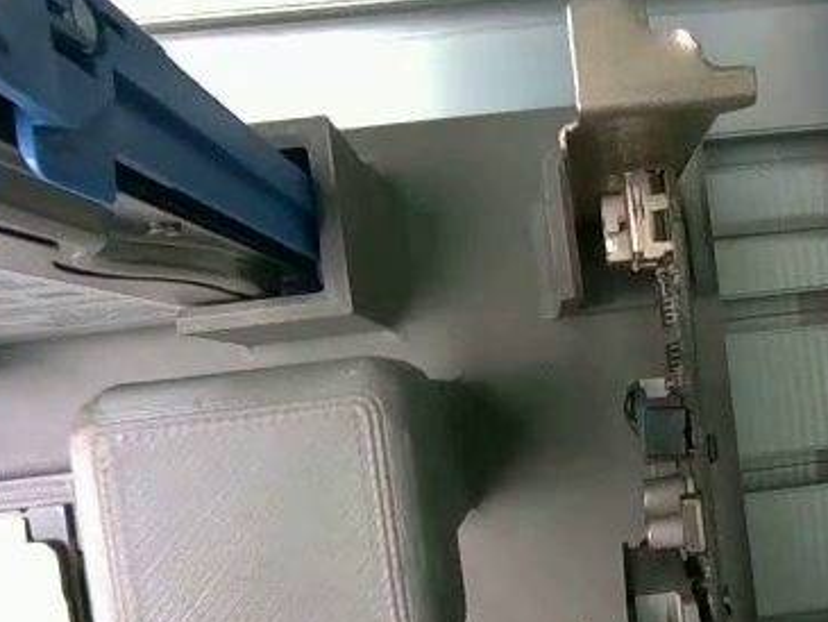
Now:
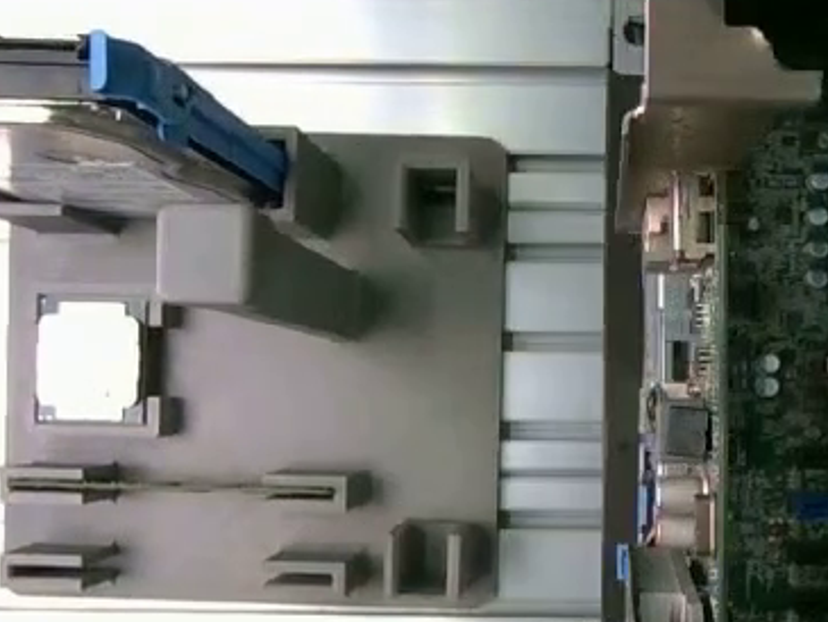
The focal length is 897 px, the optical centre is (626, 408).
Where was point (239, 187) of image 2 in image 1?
[235, 262]
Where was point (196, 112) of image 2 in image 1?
[133, 94]
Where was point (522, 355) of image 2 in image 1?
[777, 483]
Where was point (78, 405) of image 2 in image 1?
out of view
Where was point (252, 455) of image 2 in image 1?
out of view
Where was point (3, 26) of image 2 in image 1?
out of view
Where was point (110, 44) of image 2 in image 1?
out of view
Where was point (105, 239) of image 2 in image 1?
out of view
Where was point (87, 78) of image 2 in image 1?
out of view
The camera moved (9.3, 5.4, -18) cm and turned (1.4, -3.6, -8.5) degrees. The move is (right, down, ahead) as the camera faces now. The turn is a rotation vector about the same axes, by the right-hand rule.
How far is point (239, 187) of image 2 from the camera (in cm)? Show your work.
Match in image 1: (235, 262)
Lens distortion: small
Without the rotation = (235, 262) rotated by (-1.4, 3.6, 8.5) degrees = (325, 237)
Parallax in x = 325 - 239 = 86 px
Pixels from centre = 325 - 626 = -301 px
Depth = (focal length * move right - pixels from centre * move ahead) / parallax = (897 * 9.3 - (-301) * (-18)) / 86 = (8342.1 - 5418) / 86 = 2924.1 / 86 = 34.0 cm
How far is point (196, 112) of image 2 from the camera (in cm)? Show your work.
Match in image 1: (133, 94)
Lens distortion: small
Without the rotation = (133, 94) rotated by (-1.4, 3.6, 8.5) degrees = (255, 65)
Parallax in x = 255 - 196 = 59 px
Pixels from centre = 255 - 626 = -371 px
Depth = (focal length * move right - pixels from centre * move ahead) / parallax = (897 * 9.3 - (-371) * (-18)) / 59 = (8342.1 - 6678) / 59 = 1664.1 / 59 = 28.2 cm
